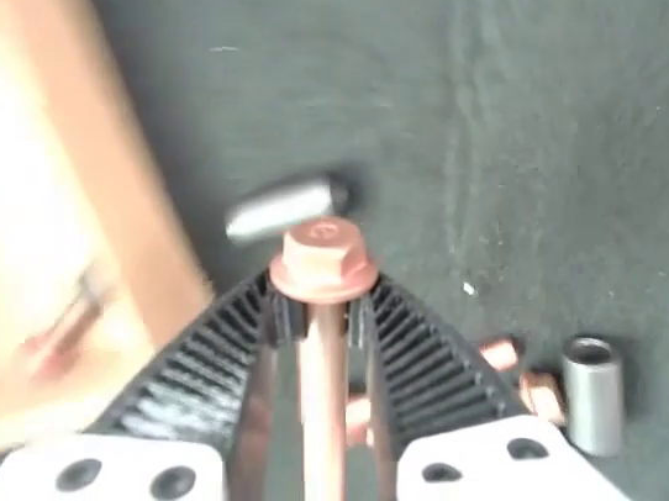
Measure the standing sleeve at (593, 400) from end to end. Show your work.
True size ≈ 4.0 cm
Endpoints: (590, 336), (597, 456)
Size in the image = sqrt((597 - 590)^2 + (456 - 336)^2) = 120 px
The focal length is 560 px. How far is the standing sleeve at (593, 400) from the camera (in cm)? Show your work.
Depth = focal length * true size / size in the image = 560 * 4.0 / 120 = 18.7 cm
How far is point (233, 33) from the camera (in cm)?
18.5
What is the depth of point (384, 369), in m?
0.096
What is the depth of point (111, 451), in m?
0.074
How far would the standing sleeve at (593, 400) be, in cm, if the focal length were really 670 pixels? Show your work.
Depth = focal length * true size / size in the image = 670 * 4.0 / 120 = 22.3 cm
